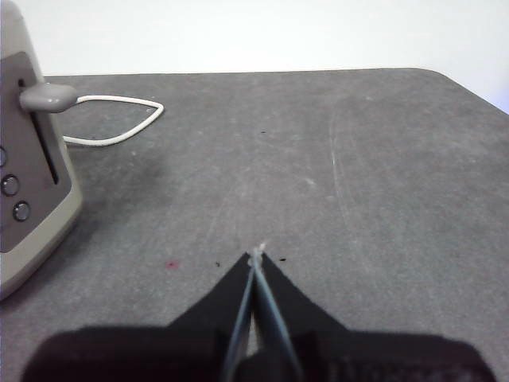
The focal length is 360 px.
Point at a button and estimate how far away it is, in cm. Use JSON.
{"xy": [9, 185], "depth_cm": 22.7}
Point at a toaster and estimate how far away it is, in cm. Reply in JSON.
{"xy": [28, 192], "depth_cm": 24.3}
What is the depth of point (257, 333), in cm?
11.9
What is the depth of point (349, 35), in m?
0.68
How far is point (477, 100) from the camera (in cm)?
58.5
